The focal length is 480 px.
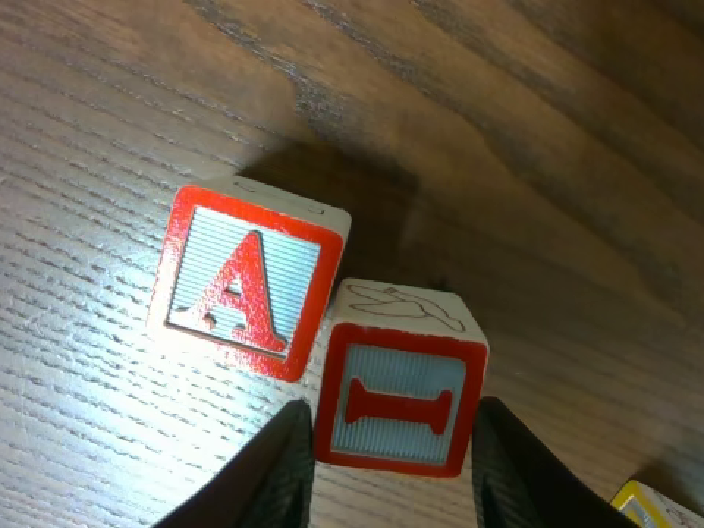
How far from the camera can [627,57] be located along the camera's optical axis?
0.102 metres

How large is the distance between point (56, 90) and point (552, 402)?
13.9 centimetres

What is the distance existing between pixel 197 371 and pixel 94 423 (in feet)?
0.101

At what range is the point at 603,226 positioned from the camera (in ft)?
0.362

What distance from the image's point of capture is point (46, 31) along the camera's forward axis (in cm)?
10.6

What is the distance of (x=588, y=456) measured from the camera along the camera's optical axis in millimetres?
124

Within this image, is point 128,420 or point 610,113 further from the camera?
point 128,420

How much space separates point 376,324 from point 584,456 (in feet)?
0.263

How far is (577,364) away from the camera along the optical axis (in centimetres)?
11.8

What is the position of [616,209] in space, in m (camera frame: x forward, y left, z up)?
(0.109, -0.063, 0.013)

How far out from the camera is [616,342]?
0.382ft

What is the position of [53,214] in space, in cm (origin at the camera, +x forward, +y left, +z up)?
(11.4, 6.9, 1.1)

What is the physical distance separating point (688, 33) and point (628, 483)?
0.115m

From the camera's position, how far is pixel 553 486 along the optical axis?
0.062 m

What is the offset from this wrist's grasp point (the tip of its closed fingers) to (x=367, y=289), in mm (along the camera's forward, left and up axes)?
(13, 3, 29)

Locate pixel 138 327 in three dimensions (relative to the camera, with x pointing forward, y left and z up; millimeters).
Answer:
(120, 52, -16)

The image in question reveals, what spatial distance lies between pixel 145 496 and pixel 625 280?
13.7cm

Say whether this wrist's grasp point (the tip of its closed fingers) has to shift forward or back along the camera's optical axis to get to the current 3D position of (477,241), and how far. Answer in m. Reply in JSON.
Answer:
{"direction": "forward", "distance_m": 0.017}

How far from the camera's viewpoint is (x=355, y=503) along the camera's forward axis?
0.425ft

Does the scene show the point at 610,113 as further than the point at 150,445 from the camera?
No

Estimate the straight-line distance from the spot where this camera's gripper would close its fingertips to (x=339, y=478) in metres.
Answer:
0.042

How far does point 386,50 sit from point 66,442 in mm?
126

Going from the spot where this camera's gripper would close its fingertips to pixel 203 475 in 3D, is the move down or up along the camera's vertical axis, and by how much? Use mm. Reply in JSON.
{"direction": "down", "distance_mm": 22}

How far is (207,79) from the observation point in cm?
10.7
